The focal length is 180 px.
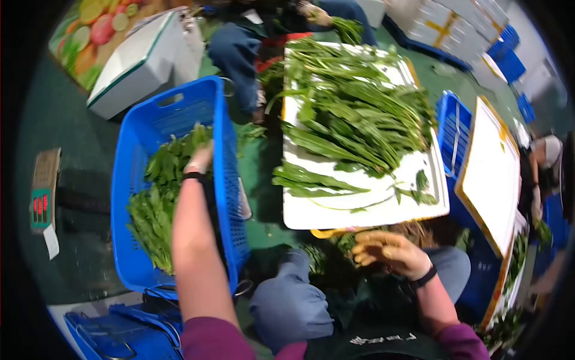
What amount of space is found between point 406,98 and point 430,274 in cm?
46.7

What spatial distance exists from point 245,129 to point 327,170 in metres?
0.54

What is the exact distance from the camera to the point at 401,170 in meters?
0.43

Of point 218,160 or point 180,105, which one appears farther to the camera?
point 180,105

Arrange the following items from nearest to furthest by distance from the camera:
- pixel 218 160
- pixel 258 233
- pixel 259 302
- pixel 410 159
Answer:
pixel 259 302 → pixel 218 160 → pixel 410 159 → pixel 258 233

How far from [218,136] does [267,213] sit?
414 millimetres

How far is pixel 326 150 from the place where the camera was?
37.8cm

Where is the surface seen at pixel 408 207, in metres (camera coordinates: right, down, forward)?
(0.290, 0.079, 0.405)

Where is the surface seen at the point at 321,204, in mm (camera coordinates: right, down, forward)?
(57, 60, 401)

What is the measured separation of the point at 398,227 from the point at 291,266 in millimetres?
473

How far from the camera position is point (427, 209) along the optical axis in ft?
1.29

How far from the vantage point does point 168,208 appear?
0.43 meters

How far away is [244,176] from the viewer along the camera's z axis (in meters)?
0.77

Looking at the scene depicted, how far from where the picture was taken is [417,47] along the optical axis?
1.05m

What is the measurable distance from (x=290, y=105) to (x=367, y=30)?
63.5 cm

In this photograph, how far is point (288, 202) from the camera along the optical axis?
1.262 ft

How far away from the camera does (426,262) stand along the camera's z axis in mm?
258

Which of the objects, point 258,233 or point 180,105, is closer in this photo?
point 180,105

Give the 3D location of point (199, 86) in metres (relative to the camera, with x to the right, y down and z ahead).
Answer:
(-0.303, -0.284, 0.469)

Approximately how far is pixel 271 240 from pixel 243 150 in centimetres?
41.1

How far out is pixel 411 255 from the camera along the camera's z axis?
26.1 cm

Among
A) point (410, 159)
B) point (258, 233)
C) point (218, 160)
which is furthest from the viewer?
point (258, 233)
